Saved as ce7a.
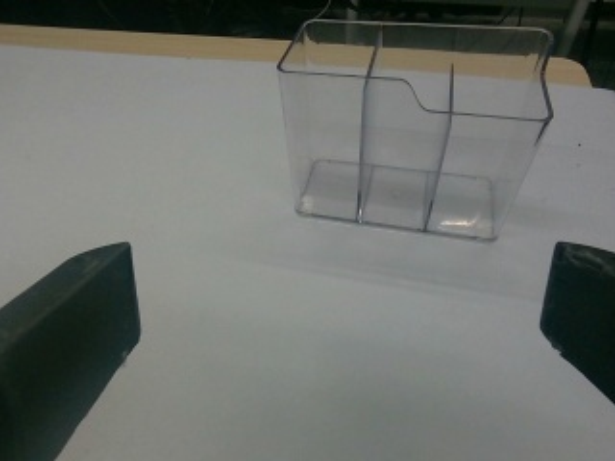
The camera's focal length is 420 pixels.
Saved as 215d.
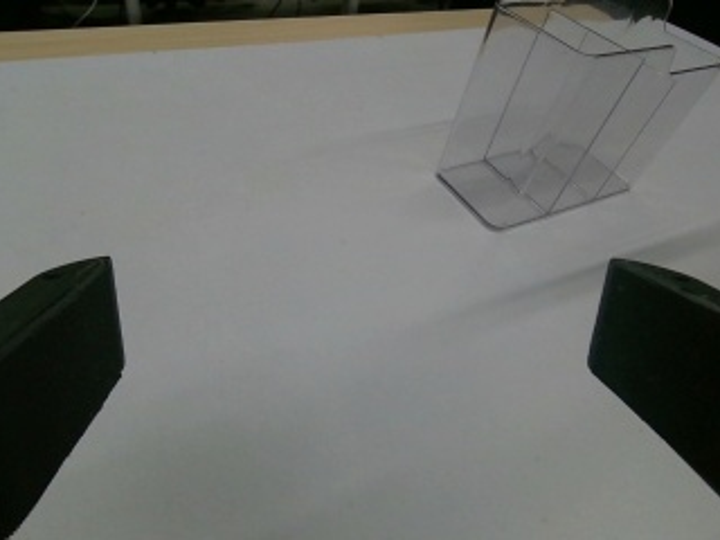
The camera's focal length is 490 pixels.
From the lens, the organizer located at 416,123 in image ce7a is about 202 millimeters away.
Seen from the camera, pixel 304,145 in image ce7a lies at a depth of 232 millimeters.
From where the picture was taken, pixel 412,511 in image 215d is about 172 millimeters away.
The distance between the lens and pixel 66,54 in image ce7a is 464 millimeters.
